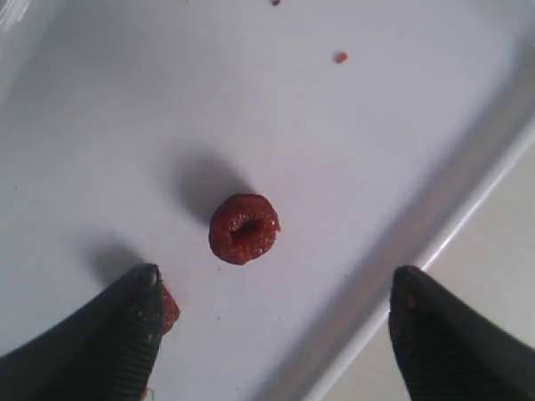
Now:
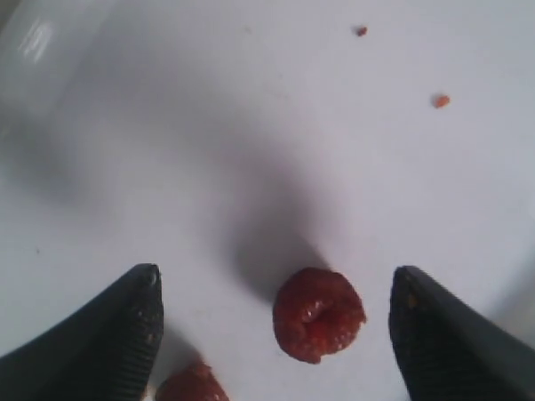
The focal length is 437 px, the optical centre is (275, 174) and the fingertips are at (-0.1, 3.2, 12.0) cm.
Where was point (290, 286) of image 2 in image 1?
[222, 208]
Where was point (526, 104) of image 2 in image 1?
[409, 59]
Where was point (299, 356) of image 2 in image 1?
[227, 259]
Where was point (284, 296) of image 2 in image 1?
[217, 215]
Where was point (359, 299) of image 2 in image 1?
[275, 214]
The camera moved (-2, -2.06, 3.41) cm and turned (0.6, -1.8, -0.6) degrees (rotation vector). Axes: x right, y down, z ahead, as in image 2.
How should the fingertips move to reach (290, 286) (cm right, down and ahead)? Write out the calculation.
Same point in image 1: (222, 208)
Lens distortion: small
Corrected for the turn = (222, 208) rotated by (-0.6, 1.8, 0.6) degrees = (235, 212)
Parallax in y = 212 - 286 = -74 px
Pixels from centre = 212 - 174 = 38 px
Depth = (focal length · move down - pixels from centre · move ahead) / parallax = (437 · (-2.06) - 38 · 3.41) / (-74) = (-900.22 - 129.58) / (-74) = -1029.8 / (-74) = 13.9 cm
Right of the camera = (x - centre x) · depth / focal length = (290 - 275) · 13.9 / 437 = 0.5 cm
Down from the camera = (y - centre y) · depth / focal length = (286 - 174) · 13.9 / 437 = 3.6 cm
From the fingertips = (right, down, depth) - fingertips = (0.5, 3.6, 13.9) - (-0.1, 3.2, 12.0) = (0.6, 0.4, 1.9) cm
Would closing now pinch that exact spot? no
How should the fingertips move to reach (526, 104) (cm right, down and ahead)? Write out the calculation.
Same point in image 1: (409, 59)
Lens distortion: small
Corrected for the turn = (409, 59) rotated by (-0.6, 1.8, 0.6) degrees = (425, 64)
Parallax in x = 425 - 526 = -101 px
Pixels from centre = 425 - 275 = 150 px
Depth = (focal length · move right - pixels from centre · move ahead) / parallax = (437 · (-2) - 150 · 3.41) / (-101) = (-874 - 511.5) / (-101) = -1385.5 / (-101) = 13.7 cm
Right of the camera = (x - centre x) · depth / focal length = (526 - 275) · 13.7 / 437 = 7.9 cm
Down from the camera = (y - centre y) · depth / focal length = (104 - 174) · 13.7 / 437 = -2.2 cm
From the fingertips = (right, down, depth) - fingertips = (7.9, -2.2, 13.7) - (-0.1, 3.2, 12.0) = (8.0, -5.4, 1.7) cm
Would closing now pinch that exact spot? no
